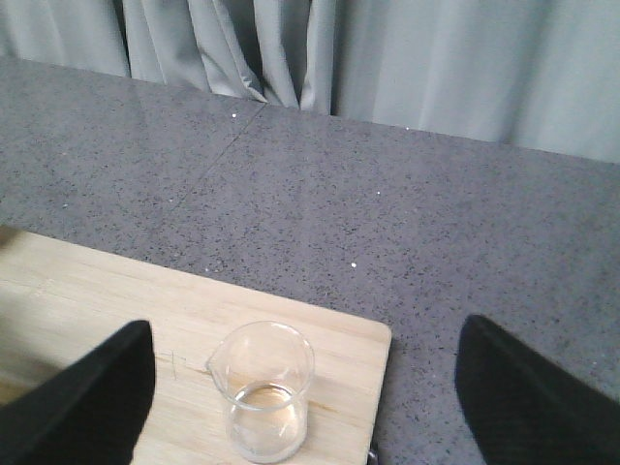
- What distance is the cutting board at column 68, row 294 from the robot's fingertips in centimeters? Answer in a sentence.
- The distance separating the cutting board at column 68, row 294 from the fingertips is 27.5 centimeters.
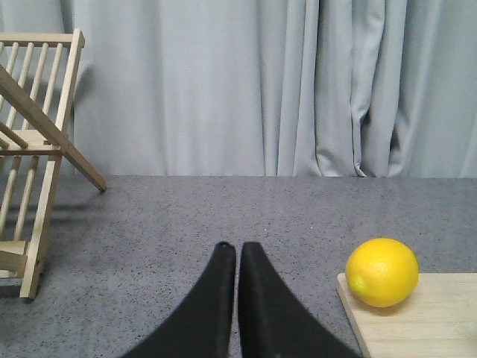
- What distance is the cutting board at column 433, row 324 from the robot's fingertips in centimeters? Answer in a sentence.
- The distance separating the cutting board at column 433, row 324 from the fingertips is 34.5 centimeters.
